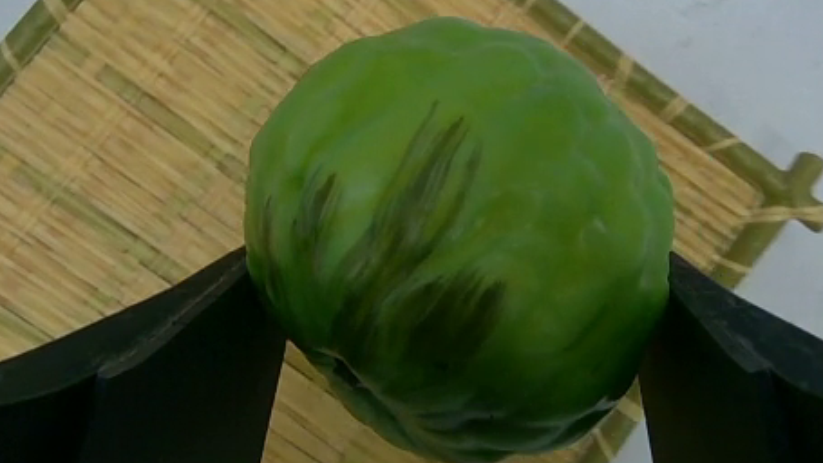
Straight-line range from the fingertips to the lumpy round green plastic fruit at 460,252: 5.4 centimeters.
